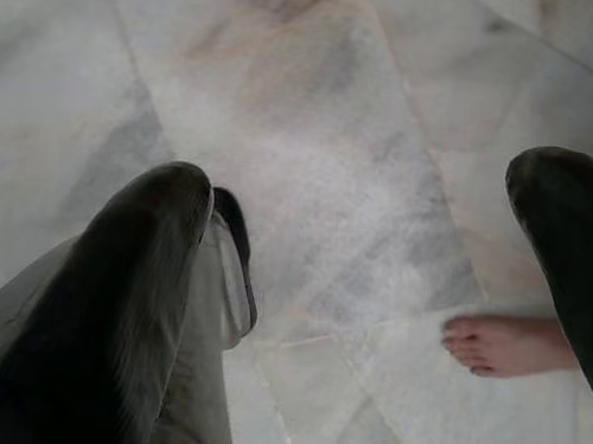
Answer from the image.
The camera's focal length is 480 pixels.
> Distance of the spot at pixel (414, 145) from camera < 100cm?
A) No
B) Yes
B
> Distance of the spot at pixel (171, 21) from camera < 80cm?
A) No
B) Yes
B
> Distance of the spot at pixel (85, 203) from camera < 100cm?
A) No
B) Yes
B
